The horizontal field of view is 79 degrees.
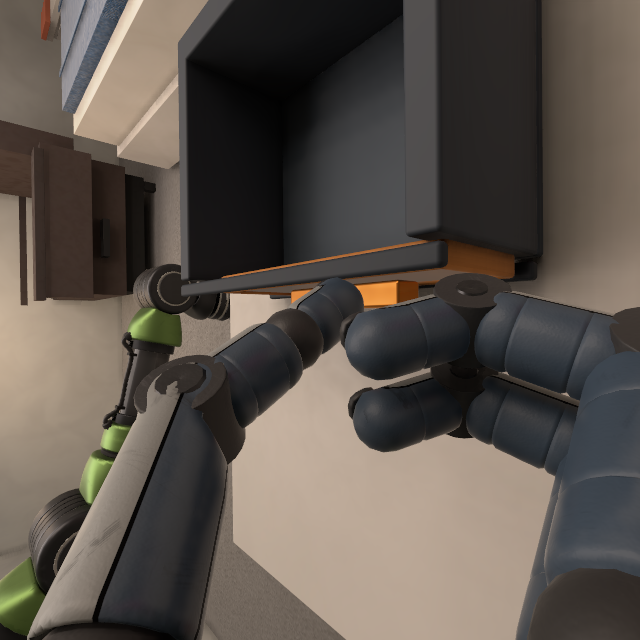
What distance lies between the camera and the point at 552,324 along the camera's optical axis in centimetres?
7.2

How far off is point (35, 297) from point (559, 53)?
2.778m

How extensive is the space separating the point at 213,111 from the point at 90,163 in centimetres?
271.2

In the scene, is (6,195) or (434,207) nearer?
(434,207)

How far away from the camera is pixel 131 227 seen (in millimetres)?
2791

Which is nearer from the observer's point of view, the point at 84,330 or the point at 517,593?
the point at 517,593

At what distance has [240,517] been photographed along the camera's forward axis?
1.376 ft

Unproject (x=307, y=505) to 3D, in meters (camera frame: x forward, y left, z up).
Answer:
(0.333, 0.011, -0.160)

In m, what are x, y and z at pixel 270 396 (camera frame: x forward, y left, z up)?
(0.094, 0.012, -0.019)

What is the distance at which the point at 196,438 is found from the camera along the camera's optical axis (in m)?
0.072

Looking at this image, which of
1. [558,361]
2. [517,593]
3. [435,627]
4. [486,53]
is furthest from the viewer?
[435,627]

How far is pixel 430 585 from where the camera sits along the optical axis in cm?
24.3

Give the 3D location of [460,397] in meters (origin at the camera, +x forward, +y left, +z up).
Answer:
(0.092, -0.033, -0.018)

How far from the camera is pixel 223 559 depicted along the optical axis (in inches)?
85.05

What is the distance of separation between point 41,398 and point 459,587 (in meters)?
3.848

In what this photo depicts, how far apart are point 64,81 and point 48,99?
1.556 meters

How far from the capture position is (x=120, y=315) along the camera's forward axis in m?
3.604

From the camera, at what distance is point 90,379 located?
3441mm

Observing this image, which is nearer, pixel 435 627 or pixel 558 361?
pixel 558 361

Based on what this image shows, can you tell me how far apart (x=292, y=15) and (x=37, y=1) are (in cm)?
447.1

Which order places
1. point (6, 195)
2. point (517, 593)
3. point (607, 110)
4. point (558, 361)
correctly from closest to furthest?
point (558, 361) < point (607, 110) < point (517, 593) < point (6, 195)

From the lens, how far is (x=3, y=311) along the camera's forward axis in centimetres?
304.5

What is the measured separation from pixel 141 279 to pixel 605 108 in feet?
1.776
